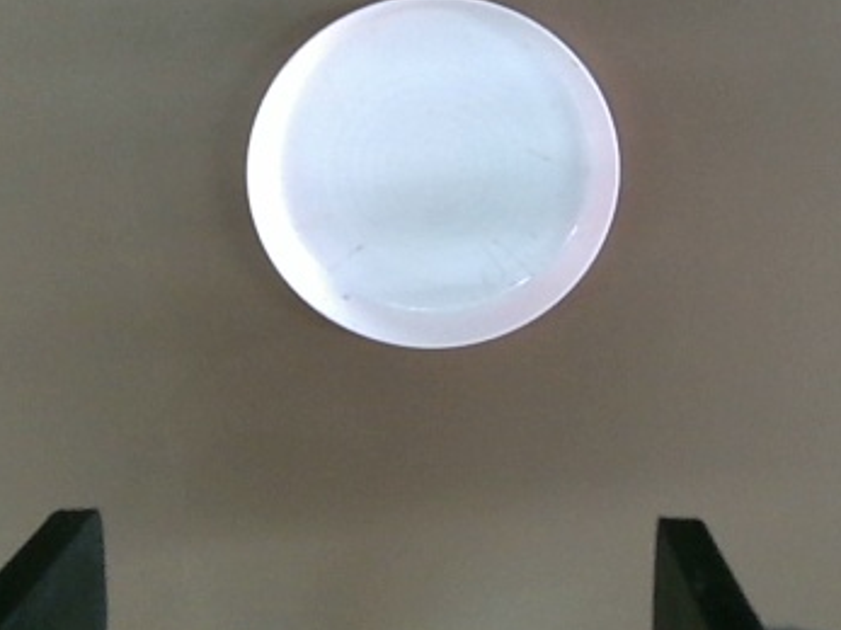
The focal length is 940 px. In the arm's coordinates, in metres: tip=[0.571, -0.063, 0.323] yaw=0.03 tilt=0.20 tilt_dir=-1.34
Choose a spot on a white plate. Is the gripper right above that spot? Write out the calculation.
White plate: at (435, 163)
Going straight down, the gripper lands at: (394, 120)
Offset right in the picture ~ 0.020 m
Offset up in the picture ~ -0.023 m
Picture right, in the arm's axes = (cos(yaw), sin(yaw)) = (cos(0.03), sin(0.03)) = (1.000, 0.030)
Picture up, in the arm's axes = (-sin(yaw), cos(yaw)) = (-0.030, 1.000)
Move = offset right * picture right + offset up * picture up = 0.020 * (1.000, 0.030) + (-0.023) * (-0.030, 1.000) = (0.021, -0.022) m
New position = tip + move = (0.571, -0.063) + (0.021, -0.022) = (0.592, -0.085) m
Distance to move = sqrt(0.021**2 + (-0.022)**2) = 0.030 m
Lined up (within 0.02 m)? 0.030 >= 0.02, so no
